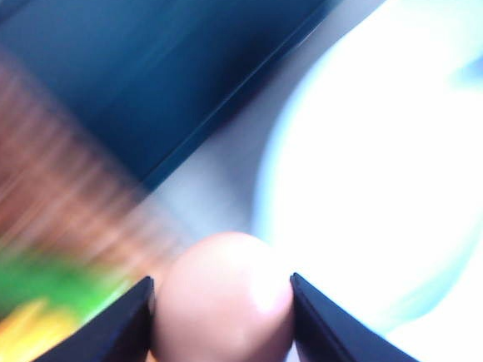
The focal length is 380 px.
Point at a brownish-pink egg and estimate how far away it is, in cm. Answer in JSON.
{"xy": [222, 322], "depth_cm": 9.4}
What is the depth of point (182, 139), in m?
0.285
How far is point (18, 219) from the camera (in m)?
0.234
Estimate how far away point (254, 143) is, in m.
0.303
